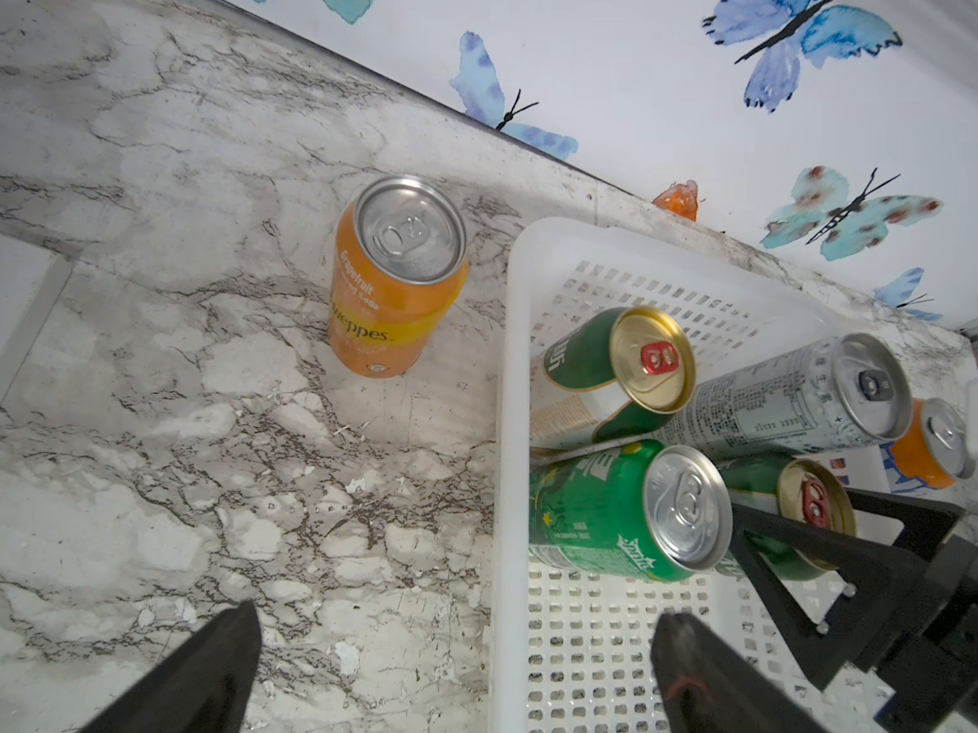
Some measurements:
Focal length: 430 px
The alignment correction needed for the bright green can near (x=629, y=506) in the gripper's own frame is 7.9cm right and 4.5cm down.
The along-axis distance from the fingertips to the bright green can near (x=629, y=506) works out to 8.9cm.
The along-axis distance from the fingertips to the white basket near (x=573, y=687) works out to 10.2cm.
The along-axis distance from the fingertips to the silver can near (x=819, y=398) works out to 13.0cm.
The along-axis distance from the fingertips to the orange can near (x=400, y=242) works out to 13.9cm.
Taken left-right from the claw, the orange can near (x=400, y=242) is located 2.5cm left.
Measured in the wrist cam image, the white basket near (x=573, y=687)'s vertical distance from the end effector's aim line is 19.7cm down.
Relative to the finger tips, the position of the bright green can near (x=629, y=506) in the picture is higher.
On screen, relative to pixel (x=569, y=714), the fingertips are higher.
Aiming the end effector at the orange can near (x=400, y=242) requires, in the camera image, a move up.
